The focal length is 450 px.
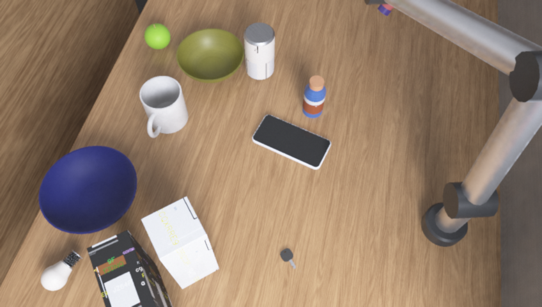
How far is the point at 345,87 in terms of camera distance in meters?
1.028

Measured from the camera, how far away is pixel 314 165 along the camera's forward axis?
923 mm

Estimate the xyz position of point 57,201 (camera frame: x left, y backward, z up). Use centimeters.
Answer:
(41.2, -86.4, -9.3)

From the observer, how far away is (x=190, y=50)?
1048 mm

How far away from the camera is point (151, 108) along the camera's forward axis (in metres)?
0.886

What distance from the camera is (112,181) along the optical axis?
0.904 meters

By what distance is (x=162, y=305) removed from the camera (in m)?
0.664

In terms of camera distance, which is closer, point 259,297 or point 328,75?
point 259,297

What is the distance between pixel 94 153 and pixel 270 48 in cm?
42.2

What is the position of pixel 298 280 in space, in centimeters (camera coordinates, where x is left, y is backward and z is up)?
(-5.0, -81.8, -23.2)

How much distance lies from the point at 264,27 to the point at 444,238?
0.553 meters

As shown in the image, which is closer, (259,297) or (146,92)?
(259,297)

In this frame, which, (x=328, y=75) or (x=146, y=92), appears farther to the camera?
(x=328, y=75)

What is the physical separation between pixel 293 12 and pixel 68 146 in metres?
0.847

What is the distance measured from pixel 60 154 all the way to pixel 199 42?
2.184ft

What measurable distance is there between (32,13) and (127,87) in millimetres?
380

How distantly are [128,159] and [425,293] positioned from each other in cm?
61.1

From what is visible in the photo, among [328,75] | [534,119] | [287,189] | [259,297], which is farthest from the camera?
[328,75]

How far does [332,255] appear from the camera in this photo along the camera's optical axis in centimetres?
84.1

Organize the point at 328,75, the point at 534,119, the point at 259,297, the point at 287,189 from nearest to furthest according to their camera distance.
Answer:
1. the point at 534,119
2. the point at 259,297
3. the point at 287,189
4. the point at 328,75

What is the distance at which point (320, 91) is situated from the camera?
3.011 ft

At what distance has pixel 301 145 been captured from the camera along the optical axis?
0.945 metres

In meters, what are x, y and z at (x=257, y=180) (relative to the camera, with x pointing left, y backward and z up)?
(0.028, -0.914, -0.056)
